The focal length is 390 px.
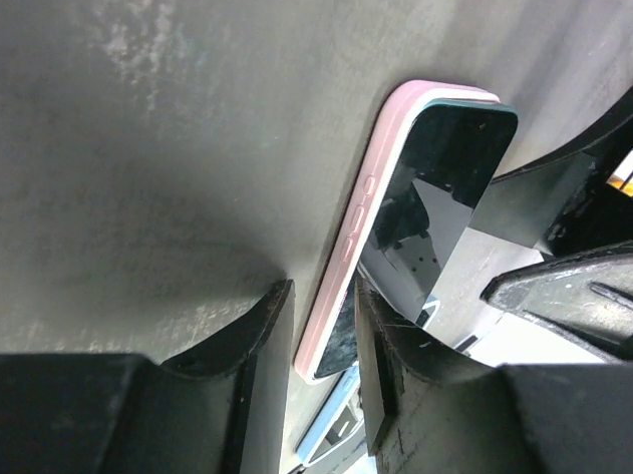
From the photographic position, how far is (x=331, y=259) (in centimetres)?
15.9

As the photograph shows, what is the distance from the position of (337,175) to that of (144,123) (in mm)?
70

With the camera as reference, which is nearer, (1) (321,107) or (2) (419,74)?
(1) (321,107)

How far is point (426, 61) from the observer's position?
0.134 metres

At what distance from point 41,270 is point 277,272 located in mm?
75

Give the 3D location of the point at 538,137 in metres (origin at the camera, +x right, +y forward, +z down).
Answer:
(0.162, 0.282, -0.072)

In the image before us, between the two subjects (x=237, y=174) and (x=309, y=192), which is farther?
(x=309, y=192)

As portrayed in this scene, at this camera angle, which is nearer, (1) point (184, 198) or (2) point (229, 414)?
(2) point (229, 414)

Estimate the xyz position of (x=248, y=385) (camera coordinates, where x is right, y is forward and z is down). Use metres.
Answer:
(-0.011, 0.065, 0.025)

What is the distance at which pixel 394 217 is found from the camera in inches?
6.17

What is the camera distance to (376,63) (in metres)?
0.117

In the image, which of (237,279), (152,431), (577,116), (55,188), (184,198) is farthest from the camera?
(577,116)

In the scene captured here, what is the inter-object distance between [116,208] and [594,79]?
36.2cm

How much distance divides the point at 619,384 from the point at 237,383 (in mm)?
48

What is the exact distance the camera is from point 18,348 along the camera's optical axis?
0.087 m

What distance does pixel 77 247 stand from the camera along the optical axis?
8.3cm

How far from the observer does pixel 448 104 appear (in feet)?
0.439

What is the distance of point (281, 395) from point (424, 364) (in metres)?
0.050

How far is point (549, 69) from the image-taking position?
22.2 cm

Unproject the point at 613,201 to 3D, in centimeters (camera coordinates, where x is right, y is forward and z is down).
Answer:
(16.0, 20.7, -1.9)

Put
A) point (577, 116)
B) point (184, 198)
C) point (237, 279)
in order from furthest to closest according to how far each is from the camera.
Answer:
1. point (577, 116)
2. point (237, 279)
3. point (184, 198)

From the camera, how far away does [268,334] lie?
0.300 ft

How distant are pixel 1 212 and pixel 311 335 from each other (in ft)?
0.426
